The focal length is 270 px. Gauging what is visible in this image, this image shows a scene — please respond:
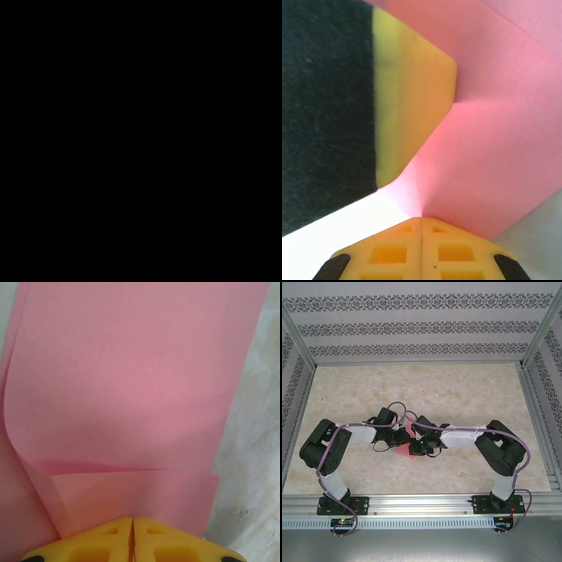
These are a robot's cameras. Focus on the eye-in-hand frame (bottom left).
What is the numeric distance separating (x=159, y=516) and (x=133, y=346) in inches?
2.55

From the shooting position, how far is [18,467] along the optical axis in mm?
61

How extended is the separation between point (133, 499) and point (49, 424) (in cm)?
4.2

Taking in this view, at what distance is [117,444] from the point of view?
0.265ft

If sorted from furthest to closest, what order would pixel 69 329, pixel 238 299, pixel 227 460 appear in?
1. pixel 227 460
2. pixel 238 299
3. pixel 69 329

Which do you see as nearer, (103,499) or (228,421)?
(103,499)

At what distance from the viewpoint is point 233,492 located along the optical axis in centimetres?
14.4

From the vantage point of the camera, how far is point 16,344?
55 millimetres

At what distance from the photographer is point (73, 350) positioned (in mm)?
64

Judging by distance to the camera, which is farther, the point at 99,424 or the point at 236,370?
the point at 236,370

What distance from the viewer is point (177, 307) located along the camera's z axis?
8.5cm

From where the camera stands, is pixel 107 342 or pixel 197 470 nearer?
pixel 107 342

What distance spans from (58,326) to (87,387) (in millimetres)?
16

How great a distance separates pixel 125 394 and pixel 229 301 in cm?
5.8

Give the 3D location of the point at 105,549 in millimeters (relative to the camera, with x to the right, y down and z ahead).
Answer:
(-9, 34, 68)

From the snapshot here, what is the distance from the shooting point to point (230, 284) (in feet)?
0.328

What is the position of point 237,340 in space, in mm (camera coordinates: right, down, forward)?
(41, -34, 112)

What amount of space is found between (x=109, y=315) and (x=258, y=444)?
0.119 meters

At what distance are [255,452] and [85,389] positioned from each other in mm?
117

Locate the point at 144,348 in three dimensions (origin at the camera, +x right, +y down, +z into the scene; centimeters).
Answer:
(0.1, -2.2, 7.9)

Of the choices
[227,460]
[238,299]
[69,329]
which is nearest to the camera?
[69,329]

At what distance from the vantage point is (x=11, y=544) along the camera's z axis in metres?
0.064

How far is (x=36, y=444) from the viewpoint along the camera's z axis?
0.063 m
